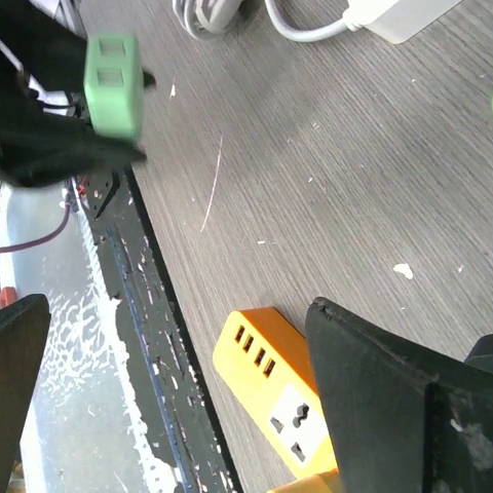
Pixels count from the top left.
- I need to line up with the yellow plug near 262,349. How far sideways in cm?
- Right: 5.1 cm.
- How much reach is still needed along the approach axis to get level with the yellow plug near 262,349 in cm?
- ~4.5 cm.
